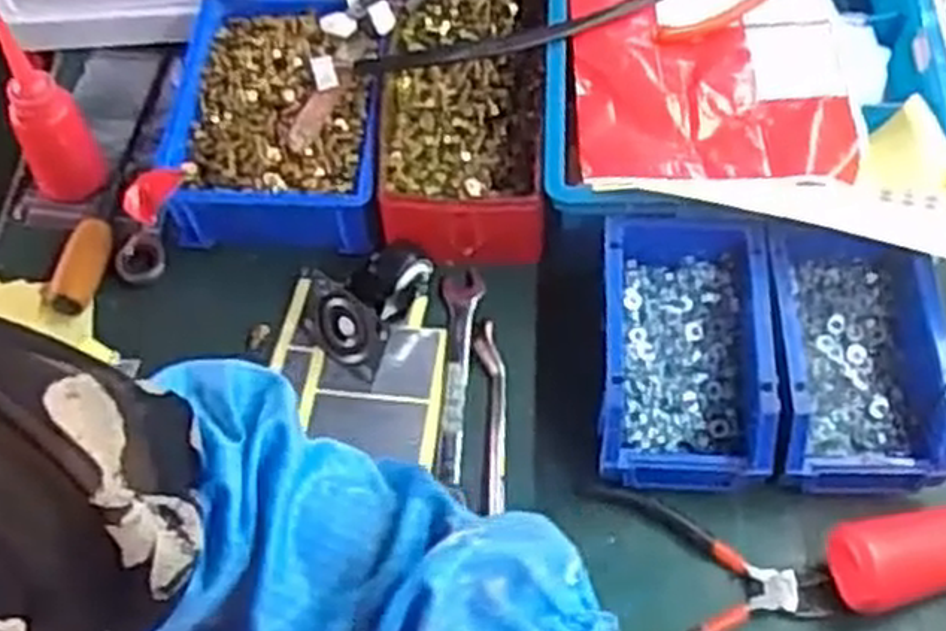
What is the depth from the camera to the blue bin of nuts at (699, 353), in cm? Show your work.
Opposite edges: (692, 217), (687, 490)
Real size across the view ≈ 16.9 cm
Size in pixels = sqrt((692 - 687)^2 + (490 - 217)^2) = 273 px
Focal length ≈ 1090 px
Depth = focal length * real size / size in pixels = 1090 * 16.9 / 273 = 67.5 cm
